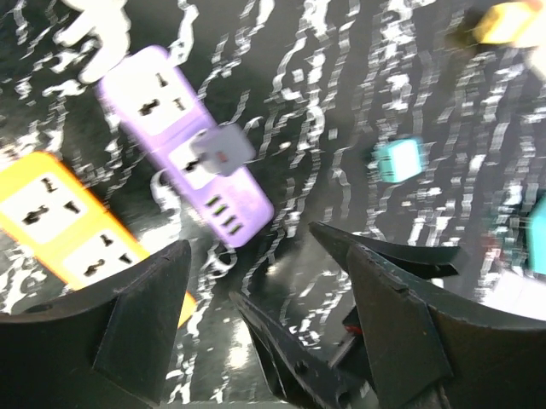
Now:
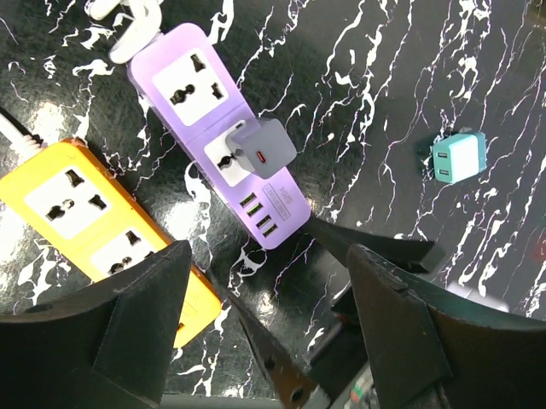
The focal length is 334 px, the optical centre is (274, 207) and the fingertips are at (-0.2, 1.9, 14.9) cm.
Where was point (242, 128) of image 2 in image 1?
[204, 135]
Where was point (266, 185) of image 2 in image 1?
[230, 187]
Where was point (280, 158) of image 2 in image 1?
[240, 157]
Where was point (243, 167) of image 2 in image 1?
[207, 170]
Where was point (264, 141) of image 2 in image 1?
[225, 142]
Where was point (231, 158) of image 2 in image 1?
[195, 164]
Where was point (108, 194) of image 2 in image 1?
[83, 199]
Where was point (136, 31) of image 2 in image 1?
[104, 55]
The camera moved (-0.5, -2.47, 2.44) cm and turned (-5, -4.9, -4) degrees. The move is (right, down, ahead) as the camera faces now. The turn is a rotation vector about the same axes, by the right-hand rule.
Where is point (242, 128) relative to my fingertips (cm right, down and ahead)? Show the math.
Same point in image 1: (204, 135)
Lens distortion: small
Corrected for the turn = (204, 135) rotated by (5, 4.9, 4) degrees = (238, 101)
Parallax in y = 101 - 128 = -27 px
Pixels from centre = 101 - 207 = -106 px
Depth = (focal length * move down - pixels from centre * move ahead) / parallax = (334 * (-2.47) - (-106) * 2.44) / (-27) = (-824.98 - (-258.64)) / (-27) = -566.34 / (-27) = 21.0 cm
Right of the camera = (x - centre x) * depth / focal length = (242 - 274) * 21.0 / 334 = -2.0 cm
Down from the camera = (y - centre y) * depth / focal length = (128 - 207) * 21.0 / 334 = -5.0 cm
From the fingertips = (right, down, depth) - fingertips = (-2.0, -5.0, 21.0) - (-0.2, 1.9, 14.9) = (-1.8, -6.9, 6.1) cm
Would closing now pinch that exact spot? no
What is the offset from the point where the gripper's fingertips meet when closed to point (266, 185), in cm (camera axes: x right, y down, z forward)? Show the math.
Same point in image 1: (230, 187)
Lens distortion: small
Corrected for the turn = (230, 187) rotated by (5, 4.9, 4) degrees = (261, 156)
Parallax in y = 156 - 185 = -29 px
Pixels from centre = 156 - 207 = -51 px
Depth = (focal length * move down - pixels from centre * move ahead) / parallax = (334 * (-2.47) - (-51) * 2.44) / (-29) = (-824.98 - (-124.44)) / (-29) = -700.54 / (-29) = 24.2 cm
Right of the camera = (x - centre x) * depth / focal length = (266 - 274) * 24.2 / 334 = -0.6 cm
Down from the camera = (y - centre y) * depth / focal length = (185 - 207) * 24.2 / 334 = -1.6 cm
From the fingertips = (right, down, depth) - fingertips = (-0.6, -1.6, 24.2) - (-0.2, 1.9, 14.9) = (-0.4, -3.5, 9.3) cm
Would closing now pinch that exact spot? no
